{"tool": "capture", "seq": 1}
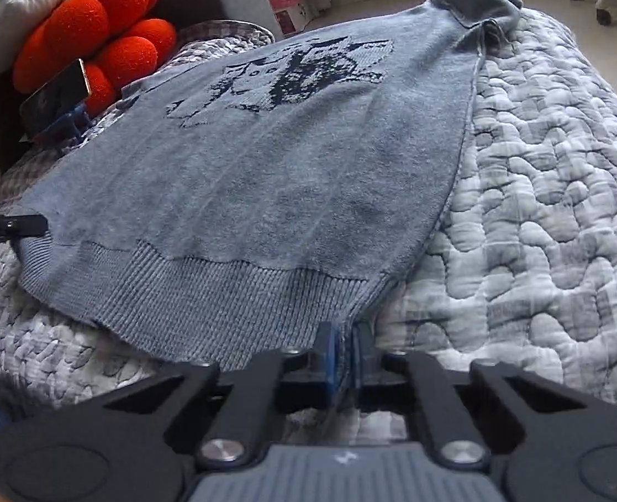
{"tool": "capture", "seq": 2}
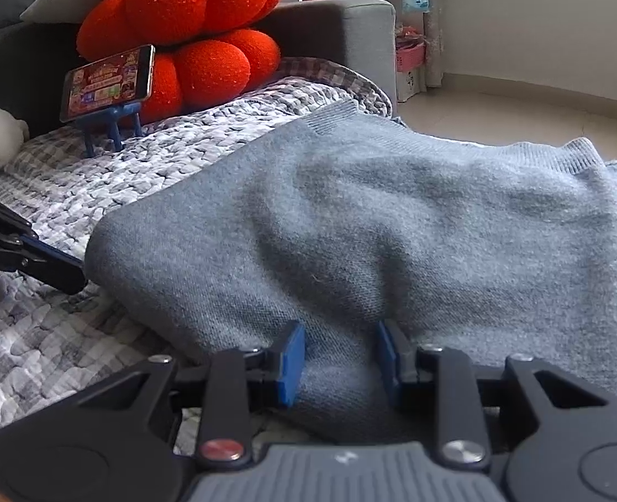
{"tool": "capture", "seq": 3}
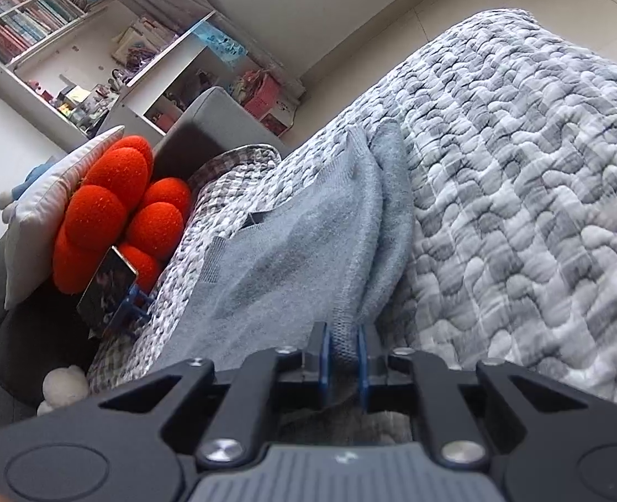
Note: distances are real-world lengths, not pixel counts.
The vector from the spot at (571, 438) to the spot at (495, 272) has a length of 16.0 cm.
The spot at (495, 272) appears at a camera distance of 20.0 cm.
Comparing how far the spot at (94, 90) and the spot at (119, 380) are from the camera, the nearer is the spot at (119, 380).
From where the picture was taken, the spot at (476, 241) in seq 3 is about 22.1 cm away.
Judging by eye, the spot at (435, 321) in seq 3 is 21.5 cm from the camera.
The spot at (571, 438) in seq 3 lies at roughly 5.1 cm from the camera.
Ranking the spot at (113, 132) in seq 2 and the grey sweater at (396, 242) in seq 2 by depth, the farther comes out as the spot at (113, 132) in seq 2.
